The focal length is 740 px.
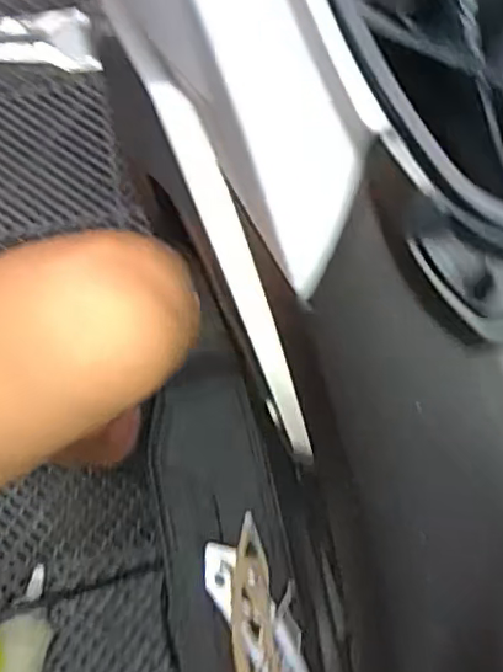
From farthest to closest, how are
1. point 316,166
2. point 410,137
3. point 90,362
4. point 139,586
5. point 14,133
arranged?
point 14,133 > point 139,586 > point 90,362 > point 316,166 > point 410,137

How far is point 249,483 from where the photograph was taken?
603 mm

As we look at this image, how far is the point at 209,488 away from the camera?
607 mm

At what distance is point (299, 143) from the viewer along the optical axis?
0.955ft

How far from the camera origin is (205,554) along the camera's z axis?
0.60 metres

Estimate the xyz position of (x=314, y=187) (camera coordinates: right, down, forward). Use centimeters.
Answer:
(2.5, -6.0, 29.5)

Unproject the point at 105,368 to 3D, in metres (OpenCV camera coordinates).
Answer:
(-0.072, 0.015, 0.360)

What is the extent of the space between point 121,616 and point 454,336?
0.68m

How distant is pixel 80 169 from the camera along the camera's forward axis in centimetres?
95.5

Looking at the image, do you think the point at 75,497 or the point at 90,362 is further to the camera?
the point at 75,497

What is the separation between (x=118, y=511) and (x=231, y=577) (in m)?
0.32

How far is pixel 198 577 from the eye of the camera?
61.1 cm

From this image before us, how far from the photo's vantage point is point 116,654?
857 mm

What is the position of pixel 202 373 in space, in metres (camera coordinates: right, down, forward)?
(-0.040, 0.029, 0.596)

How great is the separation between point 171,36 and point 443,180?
14.4 centimetres

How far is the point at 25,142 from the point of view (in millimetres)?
968

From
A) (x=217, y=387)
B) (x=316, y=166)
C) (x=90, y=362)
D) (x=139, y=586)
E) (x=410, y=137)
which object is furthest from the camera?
(x=139, y=586)

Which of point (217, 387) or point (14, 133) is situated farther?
point (14, 133)

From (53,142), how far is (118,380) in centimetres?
69.2

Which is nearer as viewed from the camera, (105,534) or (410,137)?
(410,137)

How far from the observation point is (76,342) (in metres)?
0.35

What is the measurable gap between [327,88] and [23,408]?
0.698ft

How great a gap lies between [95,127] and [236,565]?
0.61m
